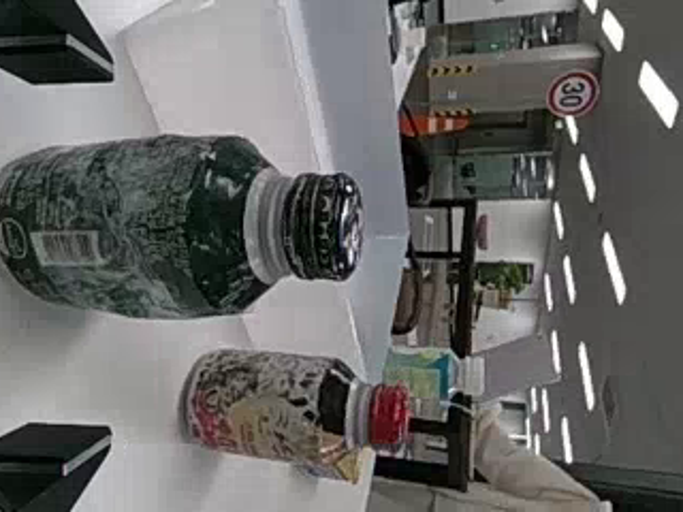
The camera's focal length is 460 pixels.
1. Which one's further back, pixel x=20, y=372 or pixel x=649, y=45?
pixel x=649, y=45
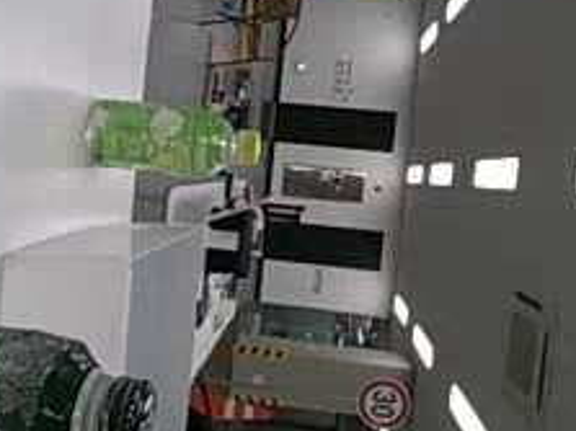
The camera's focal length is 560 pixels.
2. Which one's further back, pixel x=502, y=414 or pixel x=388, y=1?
pixel x=388, y=1
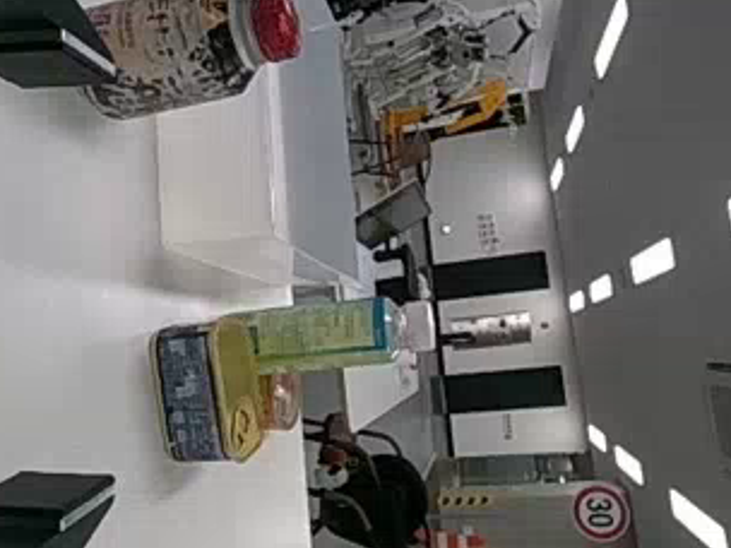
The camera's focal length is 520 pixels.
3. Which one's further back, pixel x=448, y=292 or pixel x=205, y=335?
pixel x=448, y=292
